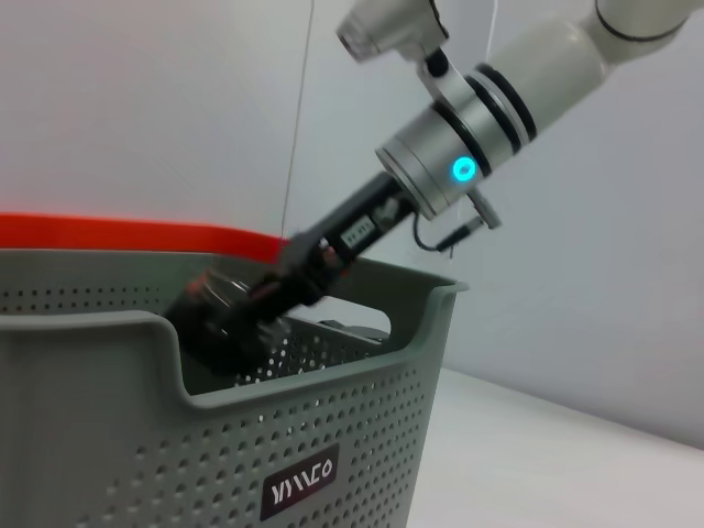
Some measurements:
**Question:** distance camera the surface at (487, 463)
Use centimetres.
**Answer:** roughly 66.4 centimetres

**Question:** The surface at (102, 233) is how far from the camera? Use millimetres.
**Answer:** roughly 505 millimetres

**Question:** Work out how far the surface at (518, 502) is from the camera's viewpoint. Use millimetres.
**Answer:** roughly 588 millimetres

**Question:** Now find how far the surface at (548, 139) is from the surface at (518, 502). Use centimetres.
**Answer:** roughly 52.1 centimetres

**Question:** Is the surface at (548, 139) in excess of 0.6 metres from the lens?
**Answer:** yes

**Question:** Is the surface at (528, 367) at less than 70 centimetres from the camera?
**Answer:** no

